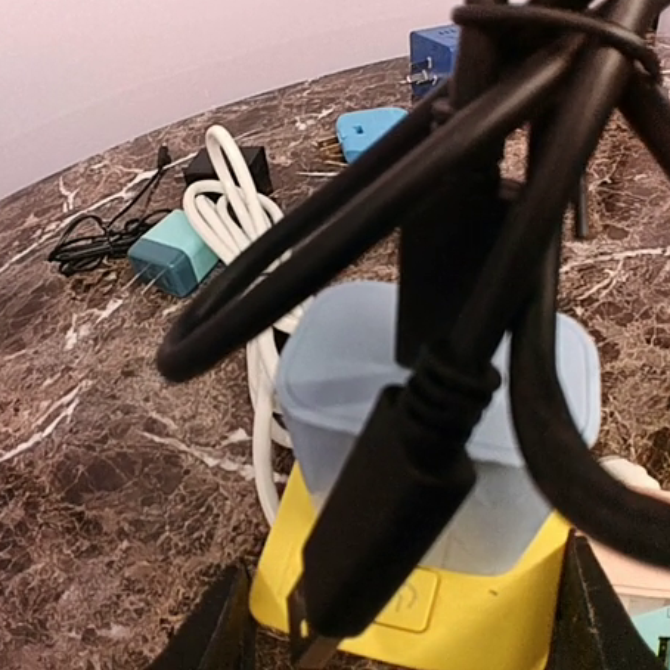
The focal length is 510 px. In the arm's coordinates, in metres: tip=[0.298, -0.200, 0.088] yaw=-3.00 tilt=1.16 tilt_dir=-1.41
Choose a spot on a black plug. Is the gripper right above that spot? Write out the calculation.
Black plug: pixel (409, 472)
Going straight down, the gripper lands at: (364, 587)
Gap right in the picture ≈ 0.007 m
Gap up in the picture ≈ -0.001 m
Picture right, in the arm's axes = (cos(yaw), sin(yaw)) = (cos(-3.00), sin(-3.00)) = (-0.990, -0.141)
Picture up, in the arm's axes = (-sin(yaw), cos(yaw)) = (0.141, -0.990)
Move = gap right × picture right + gap up × picture up = 0.007 × (-0.990, -0.141) + (-0.001) × (0.141, -0.990) = (-0.007, 0.000) m
Target = tip + move = (0.298, -0.200) + (-0.007, 0.000) = (0.291, -0.200) m
Distance to move = √((-0.007)² + 0.000²) = 0.007 m
Lined up (within 0.02 m)? 0.007 < 0.02, so yes
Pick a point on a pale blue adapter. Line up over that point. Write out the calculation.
Pale blue adapter: pixel (173, 258)
Going straight down, the gripper lands at: (364, 587)
Gap right in the picture ≈ -0.103 m
Gap up in the picture ≈ 0.178 m
Picture right, in the arm's axes = (cos(yaw), sin(yaw)) = (cos(-3.00), sin(-3.00)) = (-0.990, -0.141)
Picture up, in the arm's axes = (-sin(yaw), cos(yaw)) = (0.141, -0.990)
Move = gap right × picture right + gap up × picture up = -0.103 × (-0.990, -0.141) + 0.178 × (0.141, -0.990) = (0.127, -0.162) m
Target = tip + move = (0.298, -0.200) + (0.127, -0.162) = (0.425, -0.362) m
Distance to move = √(0.127² + (-0.162)²) = 0.206 m
Lined up already (within 0.02 m)? 0.206 ≥ 0.02, so no
